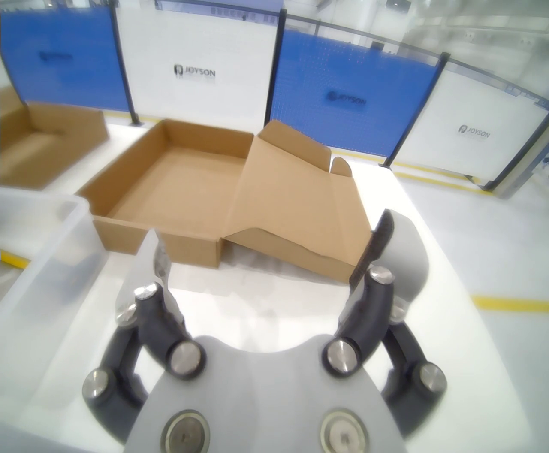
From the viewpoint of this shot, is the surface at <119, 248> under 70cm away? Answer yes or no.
Yes
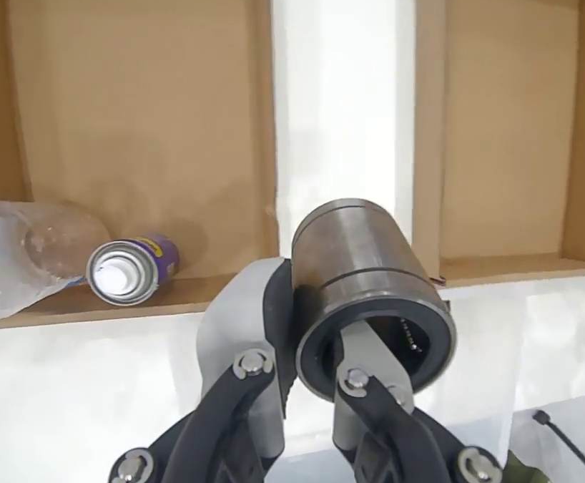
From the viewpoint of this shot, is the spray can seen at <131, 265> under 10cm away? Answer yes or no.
No
